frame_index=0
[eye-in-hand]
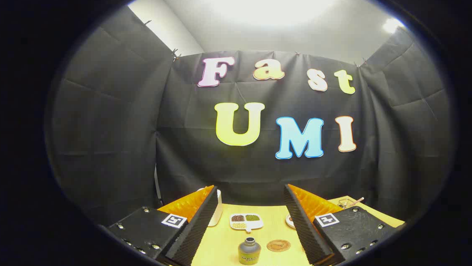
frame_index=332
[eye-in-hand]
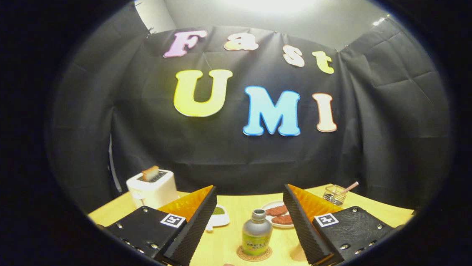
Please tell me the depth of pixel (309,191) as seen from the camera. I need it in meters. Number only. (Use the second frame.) 0.588
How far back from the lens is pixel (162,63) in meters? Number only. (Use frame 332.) 0.638
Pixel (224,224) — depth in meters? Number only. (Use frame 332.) 0.316
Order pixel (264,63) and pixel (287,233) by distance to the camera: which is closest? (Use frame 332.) pixel (287,233)
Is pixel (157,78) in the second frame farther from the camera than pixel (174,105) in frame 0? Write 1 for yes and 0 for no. 0
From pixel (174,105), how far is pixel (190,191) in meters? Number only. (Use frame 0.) 0.671
